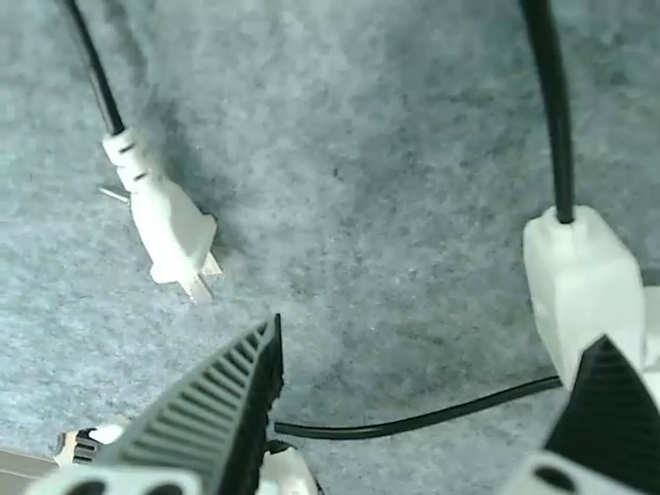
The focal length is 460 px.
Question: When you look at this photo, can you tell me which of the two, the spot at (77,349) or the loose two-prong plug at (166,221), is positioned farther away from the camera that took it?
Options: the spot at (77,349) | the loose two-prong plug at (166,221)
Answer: the spot at (77,349)

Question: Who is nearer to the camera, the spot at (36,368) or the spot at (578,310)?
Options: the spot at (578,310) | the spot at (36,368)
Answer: the spot at (578,310)

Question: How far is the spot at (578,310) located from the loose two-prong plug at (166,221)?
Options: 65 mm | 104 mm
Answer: 104 mm

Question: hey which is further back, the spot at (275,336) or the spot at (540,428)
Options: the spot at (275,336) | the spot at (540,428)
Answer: the spot at (540,428)

